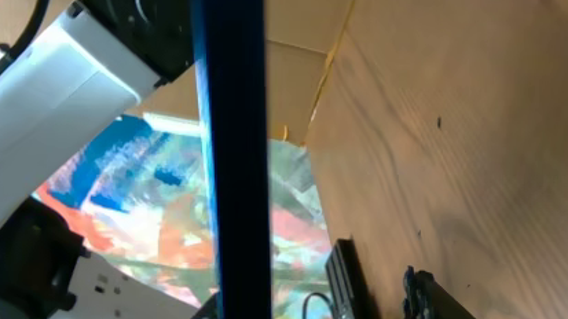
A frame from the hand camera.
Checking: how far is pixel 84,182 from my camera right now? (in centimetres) About 103.7 cm.
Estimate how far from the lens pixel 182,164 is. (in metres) Somewhere near 1.030 m.
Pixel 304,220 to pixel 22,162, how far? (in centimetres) About 92.1 cm apart.
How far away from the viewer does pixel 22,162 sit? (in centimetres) About 26.1 cm from the camera.
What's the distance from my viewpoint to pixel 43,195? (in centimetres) Somewhere near 104.9 cm.
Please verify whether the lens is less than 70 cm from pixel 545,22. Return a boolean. True
